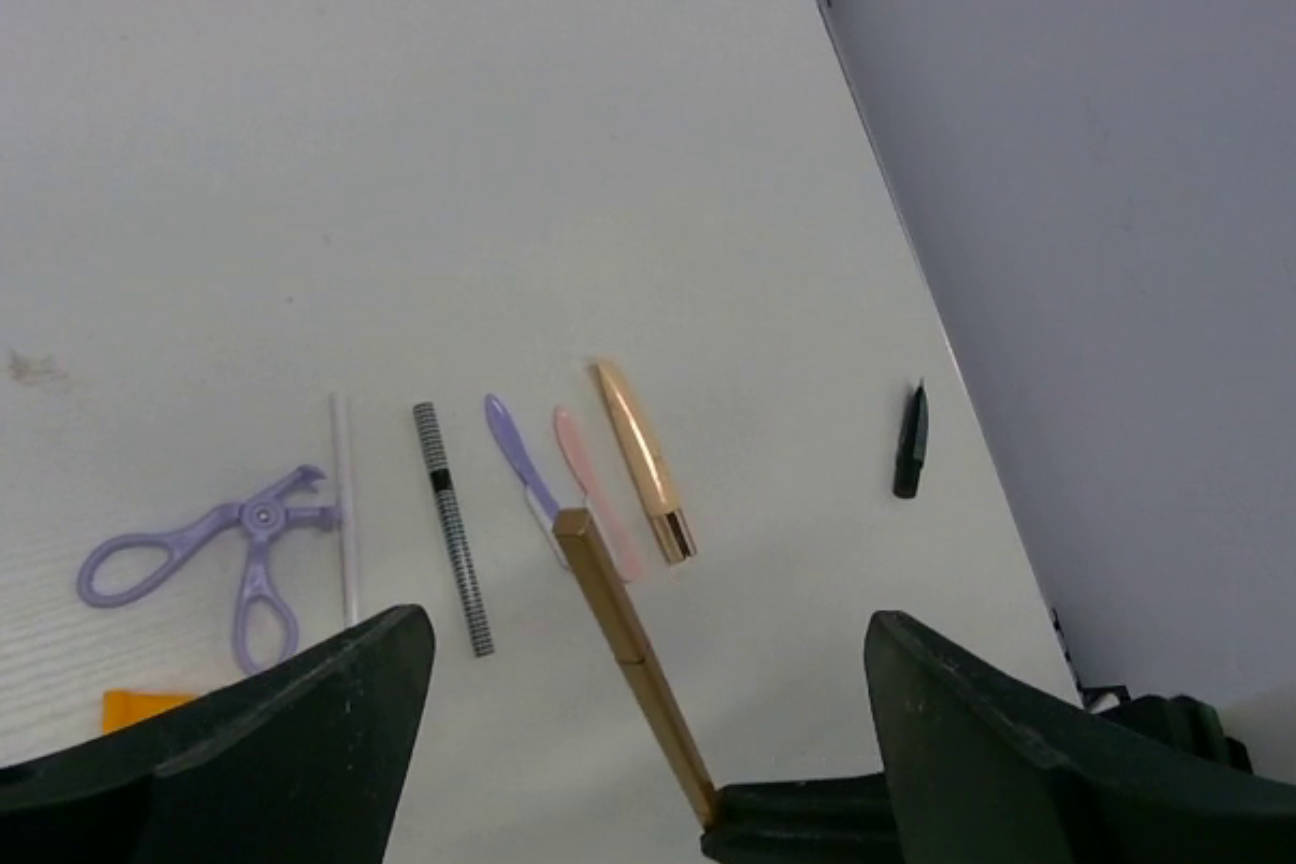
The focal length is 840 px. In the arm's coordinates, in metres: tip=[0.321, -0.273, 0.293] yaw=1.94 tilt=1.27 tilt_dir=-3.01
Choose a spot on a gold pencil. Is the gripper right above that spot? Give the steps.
Gold pencil: pixel (635, 671)
Going straight down, the gripper lands at: (613, 634)
Gap right in the picture ≈ 0.012 m
Gap up in the picture ≈ -0.005 m
Picture right, in the arm's axes = (cos(yaw), sin(yaw)) = (cos(1.94), sin(1.94)) = (-0.361, 0.933)
Picture up, in the arm's axes = (-sin(yaw), cos(yaw)) = (-0.933, -0.361)
Move = gap right * picture right + gap up * picture up = 0.012 * (-0.361, 0.933) + (-0.005) * (-0.933, -0.361) = (0.000, 0.013) m
Goal = tip + move = (0.321, -0.273) + (0.000, 0.013) = (0.321, -0.260) m
Distance to move = sqrt(0.000^2 + 0.013^2) = 0.013 m
Lined up (within 0.02 m)? 0.013 < 0.02, so yes
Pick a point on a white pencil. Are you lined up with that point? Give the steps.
White pencil: pixel (344, 501)
Going straight down, the gripper lands at: (613, 634)
Gap right in the picture ≈ 0.009 m, after correcting for the viewing angle (in raw pixels, the point is left of the landing spot)
Gap up in the picture ≈ 0.099 m
Picture right, in the arm's axes = (cos(yaw), sin(yaw)) = (cos(1.94), sin(1.94)) = (-0.361, 0.933)
Picture up, in the arm's axes = (-sin(yaw), cos(yaw)) = (-0.933, -0.361)
Move = gap right * picture right + gap up * picture up = 0.009 * (-0.361, 0.933) + 0.099 * (-0.933, -0.361) = (-0.096, -0.027) m
Goal = tip + move = (0.321, -0.273) + (-0.096, -0.027) = (0.225, -0.300) m
Distance to move = sqrt((-0.096)^2 + (-0.027)^2) = 0.100 m
Lined up (within 0.02 m)? 0.100 >= 0.02, so no
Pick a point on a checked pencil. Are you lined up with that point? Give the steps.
Checked pencil: pixel (452, 527)
Going straight down, the gripper lands at: (613, 634)
Gap right in the picture ≈ 0.061 m, after correcting for the viewing angle (in raw pixels, the point is left of the landing spot)
Gap up in the picture ≈ 0.097 m
Picture right, in the arm's axes = (cos(yaw), sin(yaw)) = (cos(1.94), sin(1.94)) = (-0.361, 0.933)
Picture up, in the arm's axes = (-sin(yaw), cos(yaw)) = (-0.933, -0.361)
Move = gap right * picture right + gap up * picture up = 0.061 * (-0.361, 0.933) + 0.097 * (-0.933, -0.361) = (-0.113, 0.022) m
Goal = tip + move = (0.321, -0.273) + (-0.113, 0.022) = (0.208, -0.251) m
Distance to move = sqrt((-0.113)^2 + 0.022^2) = 0.115 m
Lined up (within 0.02 m)? 0.115 >= 0.02, so no
